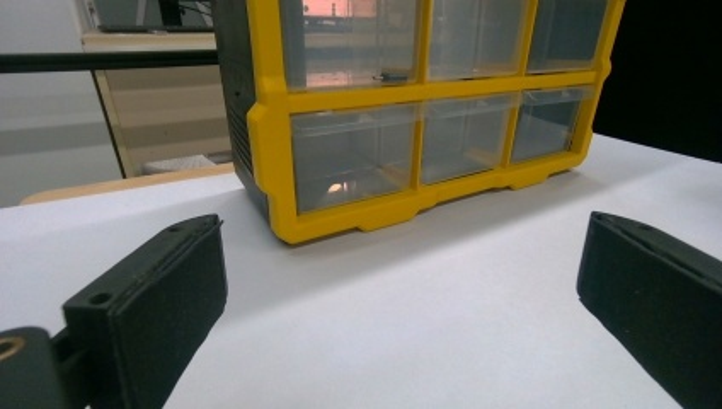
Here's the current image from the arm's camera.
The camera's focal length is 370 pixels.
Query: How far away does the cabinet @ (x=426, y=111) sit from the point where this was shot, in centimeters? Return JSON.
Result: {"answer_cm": 30.7}
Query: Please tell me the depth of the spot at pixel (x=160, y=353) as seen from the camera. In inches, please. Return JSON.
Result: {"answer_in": 2.6}
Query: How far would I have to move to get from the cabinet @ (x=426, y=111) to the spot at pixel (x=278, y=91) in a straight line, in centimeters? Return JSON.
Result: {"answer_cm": 12.9}
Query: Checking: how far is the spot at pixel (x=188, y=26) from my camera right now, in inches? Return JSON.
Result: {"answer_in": 60.0}
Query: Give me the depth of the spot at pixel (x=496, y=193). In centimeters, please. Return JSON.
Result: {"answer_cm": 39.7}
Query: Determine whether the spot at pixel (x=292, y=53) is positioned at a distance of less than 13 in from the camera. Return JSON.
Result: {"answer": true}
